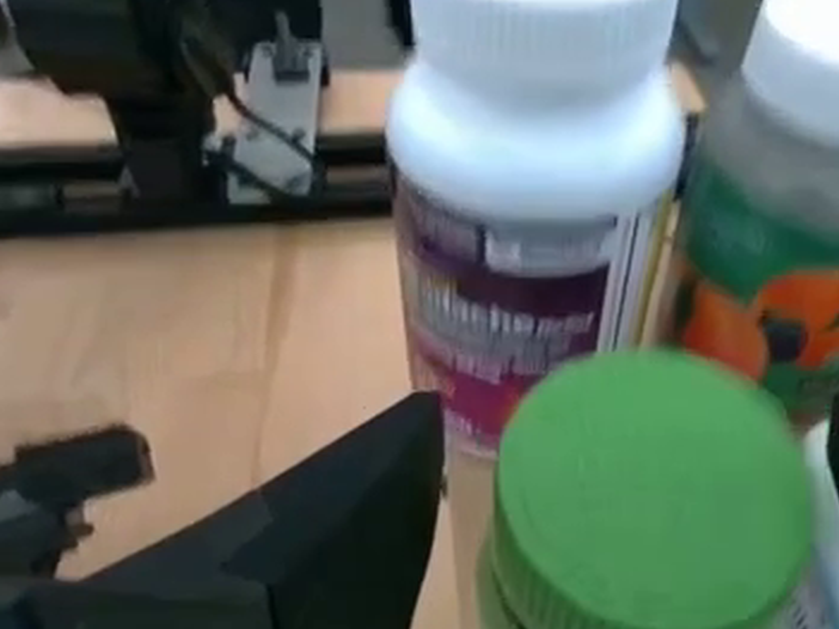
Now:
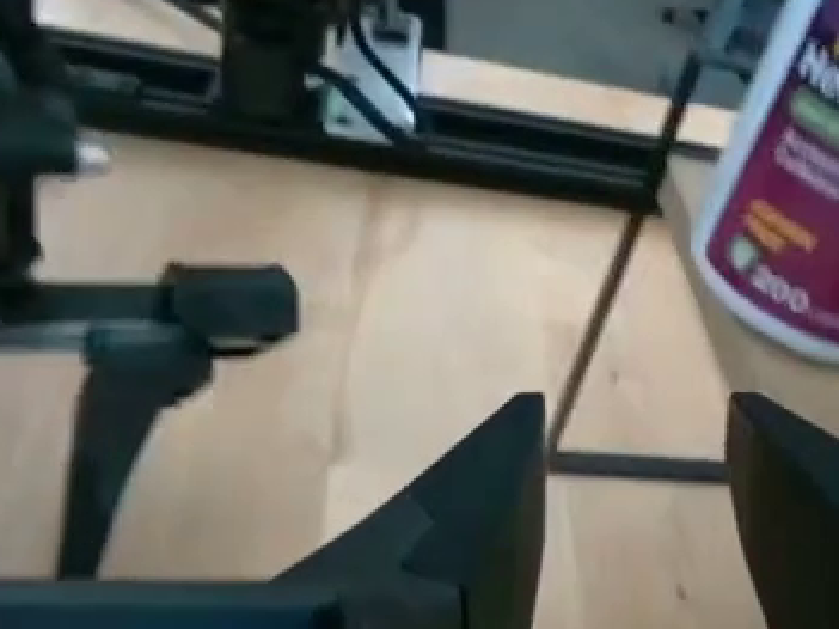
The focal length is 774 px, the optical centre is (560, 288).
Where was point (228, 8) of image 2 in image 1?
[111, 112]
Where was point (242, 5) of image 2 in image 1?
[121, 109]
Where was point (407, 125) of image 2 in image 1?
[300, 177]
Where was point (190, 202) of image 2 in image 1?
[118, 293]
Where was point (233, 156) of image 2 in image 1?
[154, 237]
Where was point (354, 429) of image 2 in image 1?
hidden
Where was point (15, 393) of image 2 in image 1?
out of view
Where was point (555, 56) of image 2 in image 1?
out of view
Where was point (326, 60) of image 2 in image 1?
[217, 131]
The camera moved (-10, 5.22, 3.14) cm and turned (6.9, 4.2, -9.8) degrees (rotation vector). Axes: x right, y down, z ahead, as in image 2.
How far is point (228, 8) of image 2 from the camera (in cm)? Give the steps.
Match in image 1: (111, 112)
Lens distortion: small
Without the rotation = (111, 112) rotated by (-6.9, -4.2, 9.8) degrees = (75, 122)
Disparity in x = 75 - 228 = -153 px
Pixels from centre = 75 - 560 = -485 px
Depth = (focal length * move right - pixels from centre * move ahead) / disparity = (774 * (-10) - (-485) * 3.14) / (-153) = (-7740 - (-1522.9)) / (-153) = -6217.1 / (-153) = 40.6 cm
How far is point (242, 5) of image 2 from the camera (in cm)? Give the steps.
Match in image 1: (121, 109)
Lens distortion: small
Without the rotation = (121, 109) rotated by (-6.9, -4.2, 9.8) degrees = (86, 121)
Disparity in x = 86 - 242 = -156 px
Pixels from centre = 86 - 560 = -474 px
Depth = (focal length * move right - pixels from centre * move ahead) / disparity = (774 * (-10) - (-474) * 3.14) / (-156) = (-7740 - (-1488.36)) / (-156) = -6251.64 / (-156) = 40.1 cm
